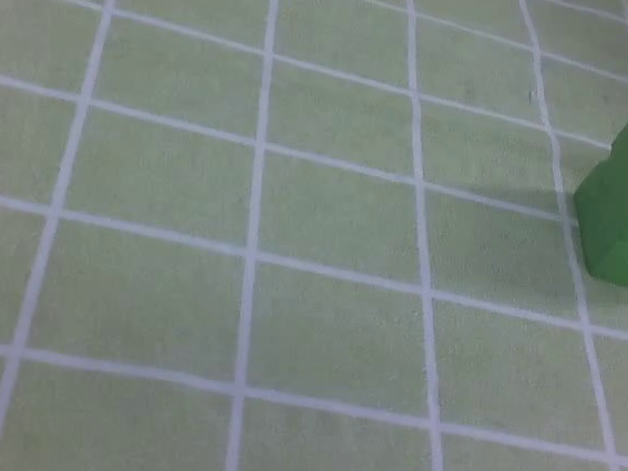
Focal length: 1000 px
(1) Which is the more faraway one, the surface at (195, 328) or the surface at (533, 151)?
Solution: The surface at (533, 151).
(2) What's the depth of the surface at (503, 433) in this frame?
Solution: 24.1 centimeters.
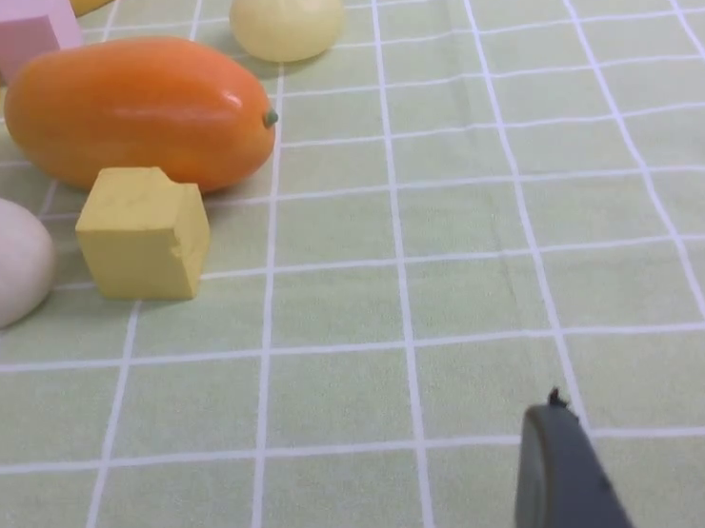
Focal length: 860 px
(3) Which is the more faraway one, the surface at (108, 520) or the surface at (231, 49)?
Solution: The surface at (231, 49).
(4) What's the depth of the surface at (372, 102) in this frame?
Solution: 37.4 centimeters.
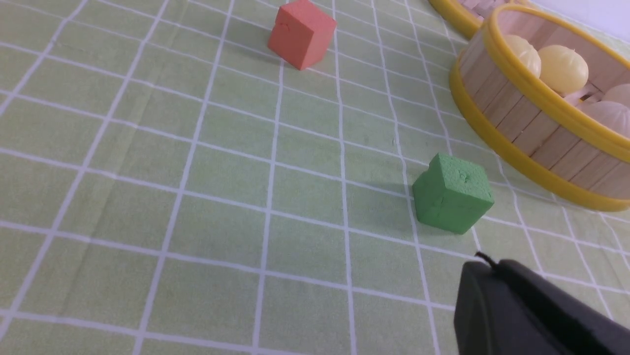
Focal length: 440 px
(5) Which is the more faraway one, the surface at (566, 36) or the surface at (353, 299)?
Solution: The surface at (566, 36).
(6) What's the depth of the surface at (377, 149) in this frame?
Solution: 32.2 centimeters.
